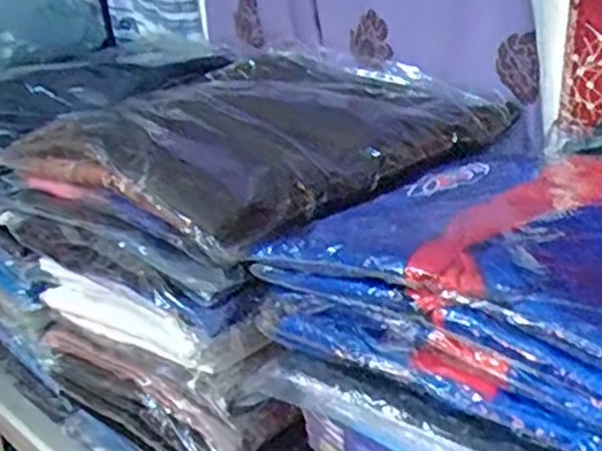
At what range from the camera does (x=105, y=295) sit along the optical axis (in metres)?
0.576

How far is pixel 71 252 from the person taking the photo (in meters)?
0.591

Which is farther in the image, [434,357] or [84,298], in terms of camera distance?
[84,298]

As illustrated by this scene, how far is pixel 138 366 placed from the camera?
56.3 cm

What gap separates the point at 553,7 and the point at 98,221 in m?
0.411

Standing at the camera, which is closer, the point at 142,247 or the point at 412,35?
the point at 142,247

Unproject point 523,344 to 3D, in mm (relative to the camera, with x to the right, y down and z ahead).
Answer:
(100, 54, 320)

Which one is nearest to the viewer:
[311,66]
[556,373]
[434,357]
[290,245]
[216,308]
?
[556,373]

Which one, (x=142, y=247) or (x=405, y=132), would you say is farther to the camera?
(x=405, y=132)

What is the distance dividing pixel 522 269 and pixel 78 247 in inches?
14.60

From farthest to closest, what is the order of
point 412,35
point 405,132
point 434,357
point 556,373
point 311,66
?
point 311,66 → point 412,35 → point 405,132 → point 434,357 → point 556,373

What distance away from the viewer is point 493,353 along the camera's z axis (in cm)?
33.5

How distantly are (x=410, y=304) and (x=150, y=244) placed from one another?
0.686 ft

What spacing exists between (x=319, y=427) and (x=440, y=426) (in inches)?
4.00

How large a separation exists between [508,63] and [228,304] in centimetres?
34.7

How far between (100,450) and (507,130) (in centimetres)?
47.1

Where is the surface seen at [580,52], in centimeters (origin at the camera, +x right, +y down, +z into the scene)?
(23.0, -14.3, 58.5)

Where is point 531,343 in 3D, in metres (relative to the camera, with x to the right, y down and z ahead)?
(0.102, 0.052, 0.316)

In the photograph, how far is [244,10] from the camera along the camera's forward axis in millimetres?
899

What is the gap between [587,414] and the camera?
0.998ft

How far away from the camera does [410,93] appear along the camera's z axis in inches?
28.24

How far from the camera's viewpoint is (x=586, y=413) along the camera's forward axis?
0.304 meters

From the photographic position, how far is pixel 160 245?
48.4 centimetres
